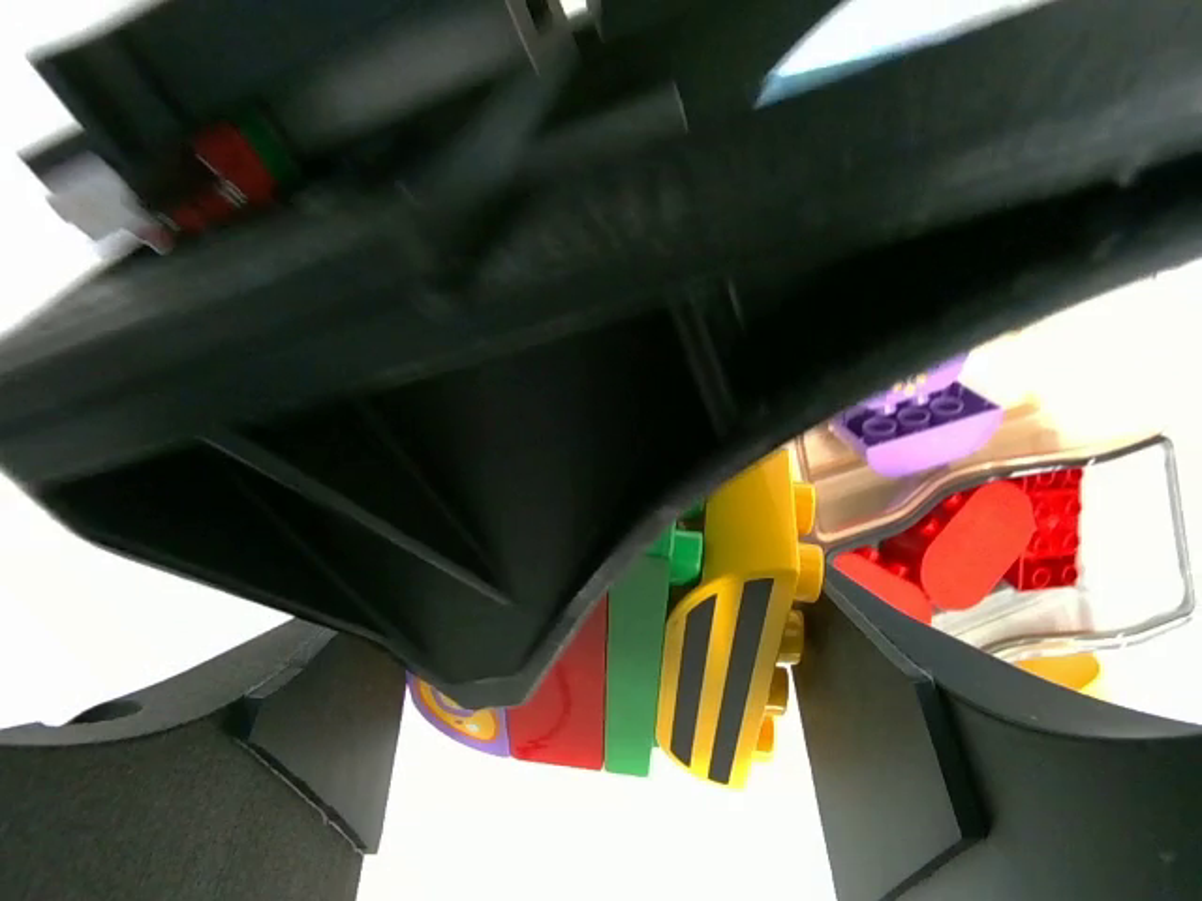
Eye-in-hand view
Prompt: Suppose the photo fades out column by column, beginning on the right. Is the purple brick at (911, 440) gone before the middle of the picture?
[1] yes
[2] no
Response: [1] yes

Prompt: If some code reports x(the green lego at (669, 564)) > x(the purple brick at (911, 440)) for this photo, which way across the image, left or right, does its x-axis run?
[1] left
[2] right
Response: [1] left

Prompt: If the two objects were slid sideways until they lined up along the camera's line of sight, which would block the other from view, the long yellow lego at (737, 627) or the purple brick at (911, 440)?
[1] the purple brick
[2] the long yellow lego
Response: [2] the long yellow lego

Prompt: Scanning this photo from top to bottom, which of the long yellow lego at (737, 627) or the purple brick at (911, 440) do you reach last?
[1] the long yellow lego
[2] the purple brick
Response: [1] the long yellow lego

